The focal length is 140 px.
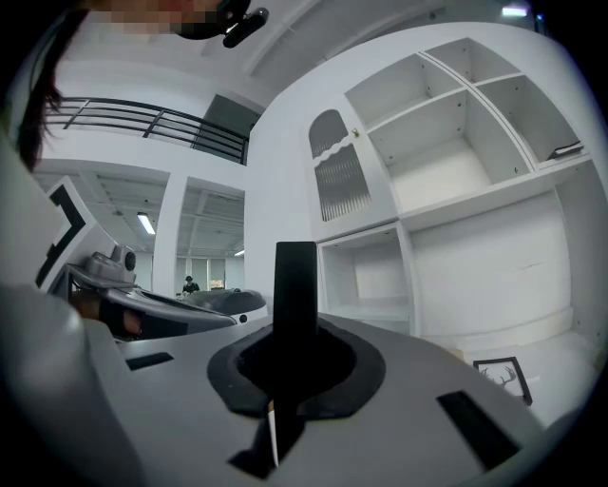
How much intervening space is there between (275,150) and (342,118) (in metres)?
1.135

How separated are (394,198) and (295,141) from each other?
115.7 centimetres

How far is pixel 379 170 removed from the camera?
36.0 centimetres

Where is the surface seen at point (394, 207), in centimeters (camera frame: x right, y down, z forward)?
(23.3, -8.6, 32.9)

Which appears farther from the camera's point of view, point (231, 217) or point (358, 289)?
point (231, 217)

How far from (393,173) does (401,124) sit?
235 millimetres

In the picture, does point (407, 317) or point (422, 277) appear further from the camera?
point (422, 277)

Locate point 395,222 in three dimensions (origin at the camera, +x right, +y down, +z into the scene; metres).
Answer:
(0.242, -0.050, 0.340)

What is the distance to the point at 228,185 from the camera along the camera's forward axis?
5.671 feet

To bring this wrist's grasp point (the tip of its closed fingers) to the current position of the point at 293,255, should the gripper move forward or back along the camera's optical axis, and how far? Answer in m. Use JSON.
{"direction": "back", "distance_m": 0.021}

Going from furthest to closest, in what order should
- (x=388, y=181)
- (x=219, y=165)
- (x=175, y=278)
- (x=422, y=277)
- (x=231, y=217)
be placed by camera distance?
(x=231, y=217)
(x=219, y=165)
(x=175, y=278)
(x=422, y=277)
(x=388, y=181)

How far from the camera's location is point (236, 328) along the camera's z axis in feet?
0.238

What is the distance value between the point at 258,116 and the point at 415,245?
5.499 m

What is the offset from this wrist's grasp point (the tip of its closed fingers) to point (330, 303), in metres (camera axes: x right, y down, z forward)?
(0.098, 0.165, 0.366)

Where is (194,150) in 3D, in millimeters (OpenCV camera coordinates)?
(-1445, -1193, 1438)

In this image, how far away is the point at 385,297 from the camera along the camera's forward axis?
21.16 inches

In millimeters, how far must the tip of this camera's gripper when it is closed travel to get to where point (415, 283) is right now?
410

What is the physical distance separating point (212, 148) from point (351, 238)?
2612 mm

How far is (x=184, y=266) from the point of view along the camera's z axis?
4340 millimetres

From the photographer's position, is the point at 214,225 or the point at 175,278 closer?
the point at 175,278

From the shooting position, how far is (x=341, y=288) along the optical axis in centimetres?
54.1

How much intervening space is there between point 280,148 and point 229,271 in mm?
5881

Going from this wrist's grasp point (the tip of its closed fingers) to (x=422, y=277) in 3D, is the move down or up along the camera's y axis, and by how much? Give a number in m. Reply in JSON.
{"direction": "down", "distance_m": 0.085}

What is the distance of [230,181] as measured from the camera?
5.788 ft

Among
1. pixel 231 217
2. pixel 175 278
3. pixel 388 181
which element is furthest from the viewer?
pixel 231 217

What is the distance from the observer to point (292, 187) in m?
1.106

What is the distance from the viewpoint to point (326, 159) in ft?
1.672
